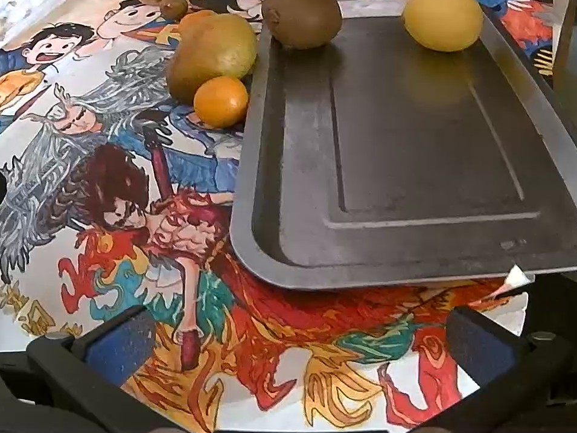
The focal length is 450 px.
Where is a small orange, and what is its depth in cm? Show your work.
Location: (221, 102)
Edge pixels: (220, 76), (220, 128)
Size in the image = 128 - 76 = 52 px
Physical size ≈ 3.3 cm
Distance = focal length · physical size / size in the image = 450 · 3.3 / 52 = 28.6 cm
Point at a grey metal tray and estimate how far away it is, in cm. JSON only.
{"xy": [416, 159], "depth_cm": 25.4}
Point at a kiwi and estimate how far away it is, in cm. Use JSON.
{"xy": [301, 16], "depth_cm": 31.6}
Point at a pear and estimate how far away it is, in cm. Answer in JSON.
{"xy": [211, 55], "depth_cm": 28.2}
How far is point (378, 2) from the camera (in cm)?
38.2
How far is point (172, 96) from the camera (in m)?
0.306
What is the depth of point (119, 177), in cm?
26.0
